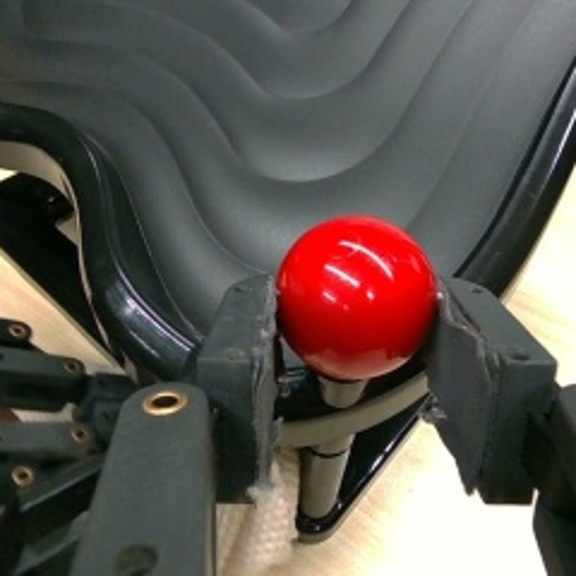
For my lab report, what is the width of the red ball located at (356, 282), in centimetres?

2.9 centimetres

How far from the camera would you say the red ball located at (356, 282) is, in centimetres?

9.0 centimetres

